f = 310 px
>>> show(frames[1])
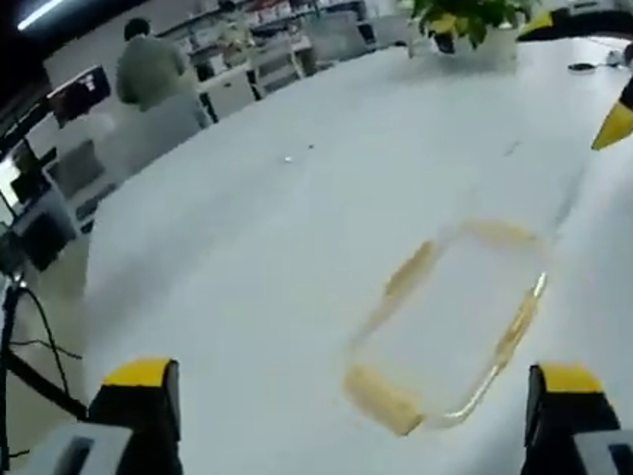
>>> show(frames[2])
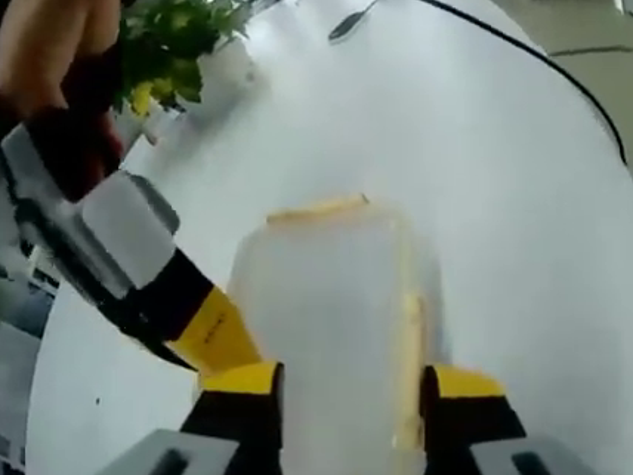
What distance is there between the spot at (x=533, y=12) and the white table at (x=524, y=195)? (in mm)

approx. 2420 millimetres

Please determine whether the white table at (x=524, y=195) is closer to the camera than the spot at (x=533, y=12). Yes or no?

yes

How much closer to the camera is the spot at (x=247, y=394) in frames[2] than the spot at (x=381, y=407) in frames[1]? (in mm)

106 millimetres

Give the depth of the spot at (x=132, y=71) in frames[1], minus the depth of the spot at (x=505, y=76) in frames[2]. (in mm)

1566 millimetres

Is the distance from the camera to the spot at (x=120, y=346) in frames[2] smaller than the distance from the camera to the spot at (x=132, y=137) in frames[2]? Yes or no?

yes

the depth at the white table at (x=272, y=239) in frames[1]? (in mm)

approx. 378 millimetres

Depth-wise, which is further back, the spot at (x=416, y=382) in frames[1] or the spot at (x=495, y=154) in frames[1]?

the spot at (x=495, y=154) in frames[1]

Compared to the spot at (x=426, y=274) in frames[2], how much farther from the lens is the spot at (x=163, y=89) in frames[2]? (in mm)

approx. 256 millimetres

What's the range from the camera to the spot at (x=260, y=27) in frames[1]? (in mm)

approx. 4888 millimetres

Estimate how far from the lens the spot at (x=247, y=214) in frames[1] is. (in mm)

approx. 442 millimetres

